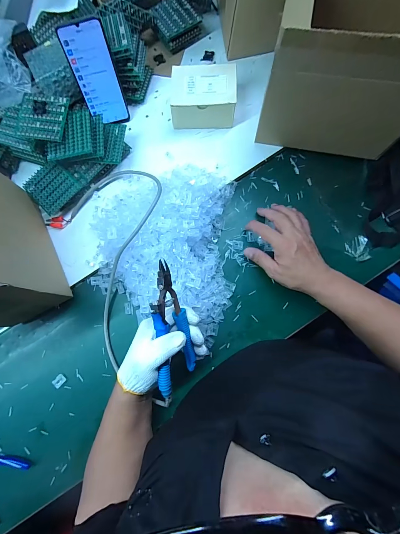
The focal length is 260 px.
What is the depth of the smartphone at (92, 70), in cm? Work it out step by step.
Edges: (77, 21), (108, 123)
Real size across the line of sight ≈ 19.8 cm
Size in pixels = √((108 - 77)² + (123 - 21)²) = 107 px
Distance from the camera = focal length · real size / size in pixels = 260 · 19.8 / 107 = 48.1 cm
